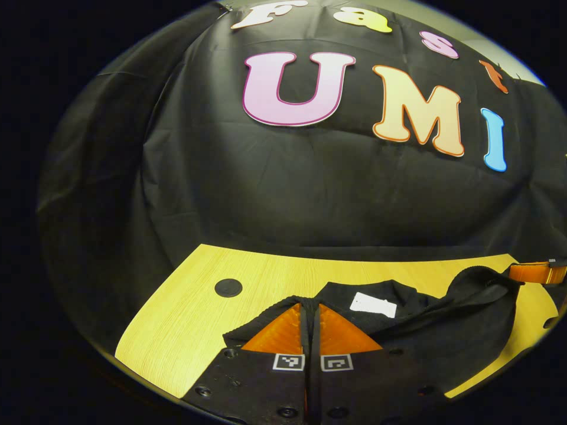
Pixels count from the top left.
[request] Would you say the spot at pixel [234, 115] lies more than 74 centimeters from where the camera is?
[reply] no
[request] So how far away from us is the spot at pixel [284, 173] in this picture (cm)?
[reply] around 45.5 centimeters
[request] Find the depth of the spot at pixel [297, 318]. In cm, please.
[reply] around 10.3 centimeters
